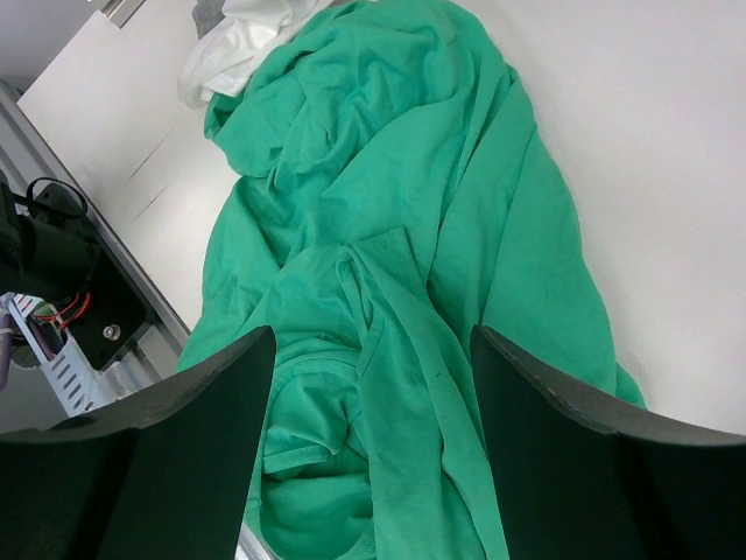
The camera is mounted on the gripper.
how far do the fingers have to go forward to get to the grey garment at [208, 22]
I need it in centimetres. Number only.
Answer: 36.5
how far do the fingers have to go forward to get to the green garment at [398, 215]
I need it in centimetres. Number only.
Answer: 15.5
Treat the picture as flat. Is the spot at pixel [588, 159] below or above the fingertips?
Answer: above
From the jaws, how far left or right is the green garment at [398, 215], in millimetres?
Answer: right by 17
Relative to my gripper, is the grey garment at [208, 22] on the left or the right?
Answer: left
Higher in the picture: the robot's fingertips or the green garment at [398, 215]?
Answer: the green garment at [398, 215]
